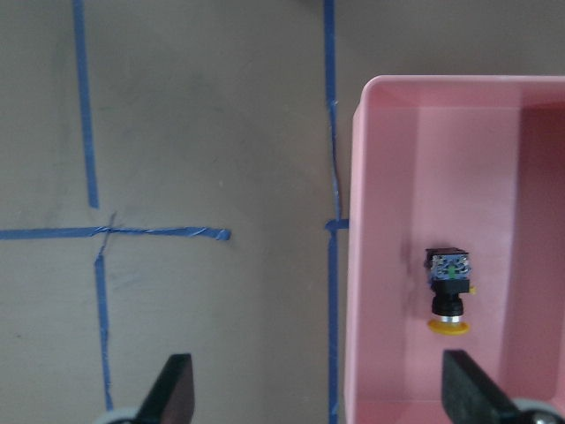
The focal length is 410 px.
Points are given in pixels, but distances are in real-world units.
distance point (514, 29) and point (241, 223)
314 mm.
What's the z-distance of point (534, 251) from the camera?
404 mm.
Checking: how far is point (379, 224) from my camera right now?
402 mm.
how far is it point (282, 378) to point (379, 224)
188 mm.
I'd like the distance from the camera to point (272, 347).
423 mm.
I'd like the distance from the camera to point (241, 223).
407 mm.
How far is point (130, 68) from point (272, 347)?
309 mm.
